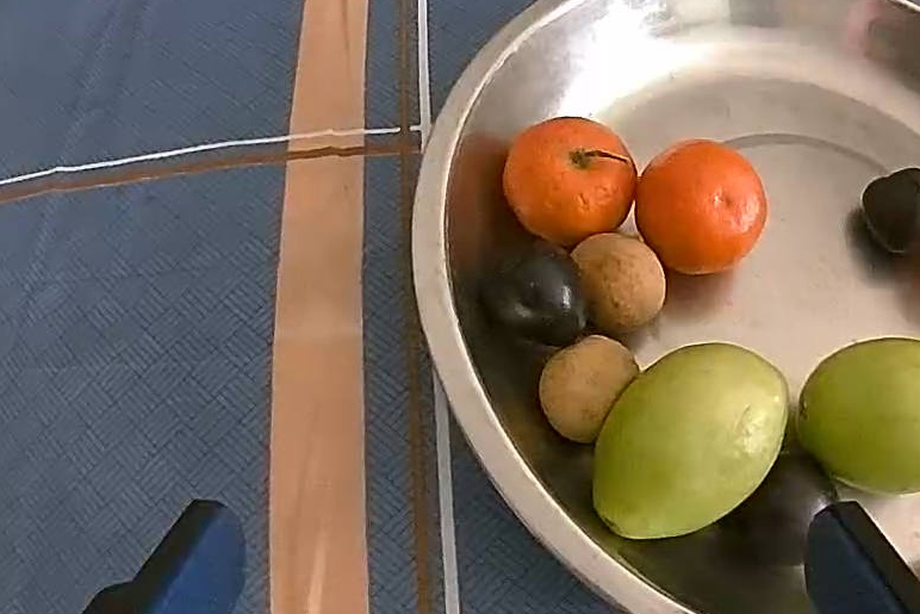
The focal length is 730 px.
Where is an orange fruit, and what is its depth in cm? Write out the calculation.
Location: (698, 194)
Edge pixels: (656, 156), (744, 255)
Span in the image = sqrt((744 - 656)^2 + (255 - 156)^2) = 132 px
Actual span: about 3.5 cm
Distance = focal length * actual span / span in the image = 730 * 3.5 / 132 = 19.4 cm
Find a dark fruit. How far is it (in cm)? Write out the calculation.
Location: (533, 297)
Edge pixels: (510, 259), (568, 345)
Span in the image = sqrt((568 - 510)^2 + (345 - 259)^2) = 104 px
Actual span: about 2.5 cm
Distance = focal length * actual span / span in the image = 730 * 2.5 / 104 = 17.5 cm
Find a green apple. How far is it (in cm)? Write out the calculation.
Location: (691, 436)
Edge pixels: (629, 384), (744, 499)
Span in the image = sqrt((744 - 629)^2 + (499 - 384)^2) = 163 px
Actual span: about 3.6 cm
Distance = focal length * actual span / span in the image = 730 * 3.6 / 163 = 16.1 cm
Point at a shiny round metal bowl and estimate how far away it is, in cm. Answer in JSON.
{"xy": [824, 76], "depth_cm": 24.4}
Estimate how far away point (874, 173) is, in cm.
22.9
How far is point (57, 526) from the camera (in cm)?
16.8
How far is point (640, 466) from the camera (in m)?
0.15
